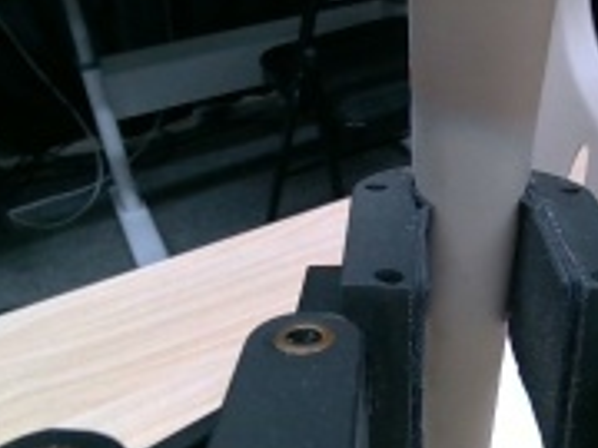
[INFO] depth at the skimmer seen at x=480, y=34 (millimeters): 82
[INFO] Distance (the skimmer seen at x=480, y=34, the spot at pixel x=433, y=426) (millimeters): 63
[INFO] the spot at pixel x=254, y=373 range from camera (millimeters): 71
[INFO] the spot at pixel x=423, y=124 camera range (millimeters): 92
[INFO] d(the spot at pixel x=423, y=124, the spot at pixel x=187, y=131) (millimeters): 2146
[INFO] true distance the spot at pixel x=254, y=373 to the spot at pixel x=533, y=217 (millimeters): 44
